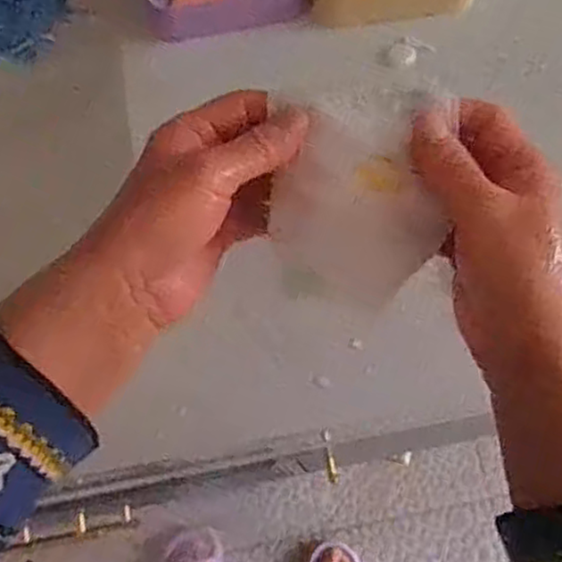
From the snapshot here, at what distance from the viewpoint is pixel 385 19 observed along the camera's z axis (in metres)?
0.547

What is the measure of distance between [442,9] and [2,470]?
460 millimetres

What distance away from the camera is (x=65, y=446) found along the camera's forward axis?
1.160 ft

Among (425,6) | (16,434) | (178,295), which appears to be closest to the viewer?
(16,434)

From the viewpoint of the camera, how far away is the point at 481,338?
0.316 m

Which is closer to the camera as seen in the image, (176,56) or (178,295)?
(178,295)

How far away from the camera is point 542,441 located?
30.4 cm

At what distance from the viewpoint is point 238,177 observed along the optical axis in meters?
0.314

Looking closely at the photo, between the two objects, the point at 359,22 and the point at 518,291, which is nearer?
the point at 518,291

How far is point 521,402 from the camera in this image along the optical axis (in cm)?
30.8

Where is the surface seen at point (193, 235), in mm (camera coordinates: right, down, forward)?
(-40, -21, 313)

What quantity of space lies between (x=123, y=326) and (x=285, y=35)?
341mm

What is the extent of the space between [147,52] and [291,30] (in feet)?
0.393

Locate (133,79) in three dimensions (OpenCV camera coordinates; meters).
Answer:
(-0.122, -0.166, 0.555)

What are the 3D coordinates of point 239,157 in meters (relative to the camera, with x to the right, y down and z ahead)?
(-0.019, -0.057, 0.313)

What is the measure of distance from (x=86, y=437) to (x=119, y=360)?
70mm

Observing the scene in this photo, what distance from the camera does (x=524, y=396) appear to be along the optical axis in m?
0.306

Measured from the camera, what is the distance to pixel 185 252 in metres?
0.314

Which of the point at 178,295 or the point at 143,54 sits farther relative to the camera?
the point at 143,54

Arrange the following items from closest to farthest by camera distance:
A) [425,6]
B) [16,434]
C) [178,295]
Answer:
1. [16,434]
2. [178,295]
3. [425,6]

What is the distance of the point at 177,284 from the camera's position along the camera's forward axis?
12.55 inches

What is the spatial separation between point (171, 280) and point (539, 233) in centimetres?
16.4

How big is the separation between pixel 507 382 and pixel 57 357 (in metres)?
0.198
